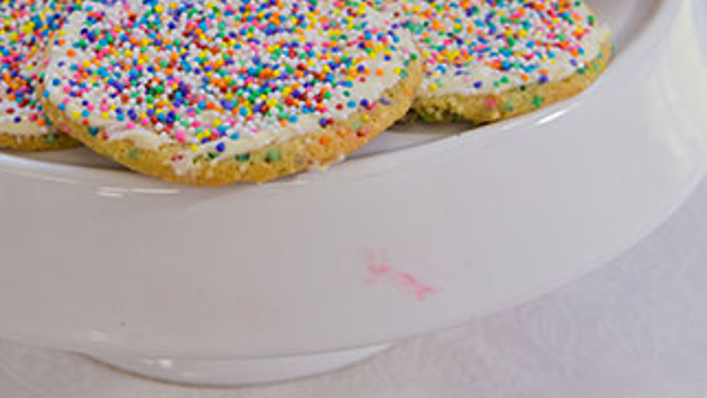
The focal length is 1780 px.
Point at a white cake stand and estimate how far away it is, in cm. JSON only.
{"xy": [240, 238], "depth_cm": 42.0}
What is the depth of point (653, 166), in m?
0.45
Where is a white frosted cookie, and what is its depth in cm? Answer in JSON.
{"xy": [227, 73], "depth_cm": 43.6}
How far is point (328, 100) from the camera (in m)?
0.42
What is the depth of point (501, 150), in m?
0.43
